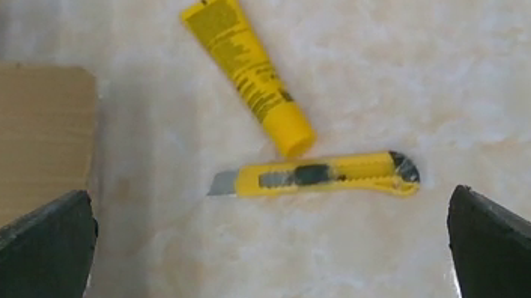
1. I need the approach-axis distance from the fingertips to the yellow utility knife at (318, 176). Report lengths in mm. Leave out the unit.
156
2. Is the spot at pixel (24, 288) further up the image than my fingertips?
No.
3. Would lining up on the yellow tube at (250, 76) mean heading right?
No.
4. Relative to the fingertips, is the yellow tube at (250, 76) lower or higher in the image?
Higher.
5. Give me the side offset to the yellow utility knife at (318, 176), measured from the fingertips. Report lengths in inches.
right by 1.0
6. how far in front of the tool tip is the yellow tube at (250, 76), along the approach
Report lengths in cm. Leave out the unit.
21.9
